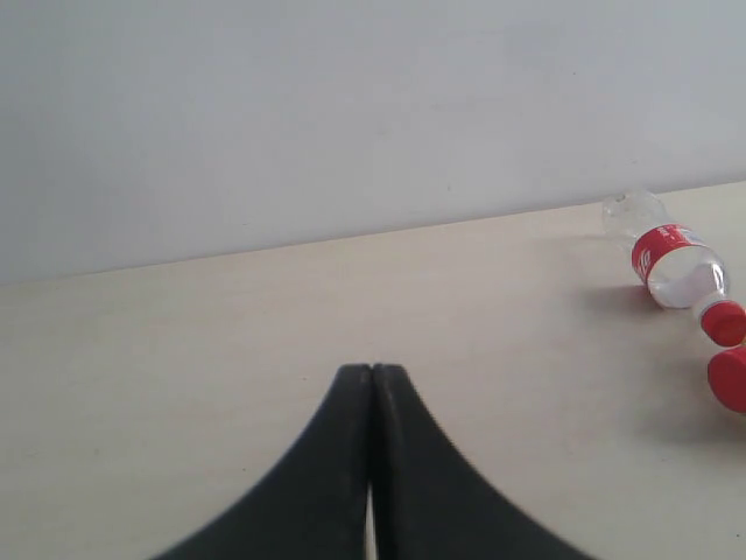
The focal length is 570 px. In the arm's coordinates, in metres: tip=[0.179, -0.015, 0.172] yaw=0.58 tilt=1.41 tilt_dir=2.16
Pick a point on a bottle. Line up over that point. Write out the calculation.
Bottle: pixel (682, 273)
Where the gripper would land: below the picture
Offset right in the picture ≈ 0.242 m
Offset up in the picture ≈ 0.320 m
Picture right, in the arm's axes = (cos(yaw), sin(yaw)) = (cos(0.58), sin(0.58)) = (0.836, 0.548)
Picture up, in the arm's axes = (-sin(yaw), cos(yaw)) = (-0.548, 0.836)
Move = offset right * picture right + offset up * picture up = 0.242 * (0.836, 0.548) + 0.320 * (-0.548, 0.836) = (0.027, 0.400) m
New position = tip + move = (0.179, -0.015) + (0.027, 0.400) = (0.206, 0.385) m
Distance to move = sqrt(0.027^2 + 0.400^2) = 0.401 m
Lined up before moving (within 0.02 m)? 0.401 >= 0.02, so no
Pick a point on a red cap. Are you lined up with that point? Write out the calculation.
Red cap: pixel (724, 321)
Where the gripper would land: below the picture
Offset right in the picture ≈ 0.228 m
Offset up in the picture ≈ 0.235 m
Picture right, in the arm's axes = (cos(yaw), sin(yaw)) = (cos(0.58), sin(0.58)) = (0.836, 0.548)
Picture up, in the arm's axes = (-sin(yaw), cos(yaw)) = (-0.548, 0.836)
Move = offset right * picture right + offset up * picture up = 0.228 * (0.836, 0.548) + 0.235 * (-0.548, 0.836) = (0.062, 0.321) m
New position = tip + move = (0.179, -0.015) + (0.062, 0.321) = (0.241, 0.306) m
Distance to move = sqrt(0.062^2 + 0.321^2) = 0.327 m
Lined up (within 0.02 m)? 0.327 >= 0.02, so no
